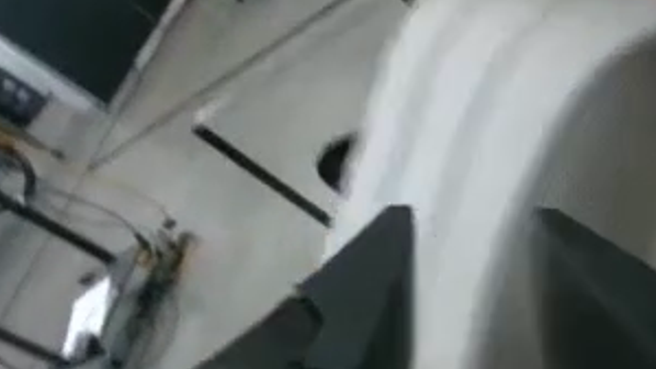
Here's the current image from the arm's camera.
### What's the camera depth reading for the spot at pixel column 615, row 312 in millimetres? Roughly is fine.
around 71 mm

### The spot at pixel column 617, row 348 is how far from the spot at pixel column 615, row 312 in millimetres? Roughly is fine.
around 4 mm

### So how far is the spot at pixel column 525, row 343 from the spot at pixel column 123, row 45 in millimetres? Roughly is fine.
around 5248 mm

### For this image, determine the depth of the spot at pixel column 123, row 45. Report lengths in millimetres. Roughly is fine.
around 5069 mm

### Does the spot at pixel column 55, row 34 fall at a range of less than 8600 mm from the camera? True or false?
true

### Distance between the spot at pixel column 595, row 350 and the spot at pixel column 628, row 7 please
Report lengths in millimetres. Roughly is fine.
around 76 mm

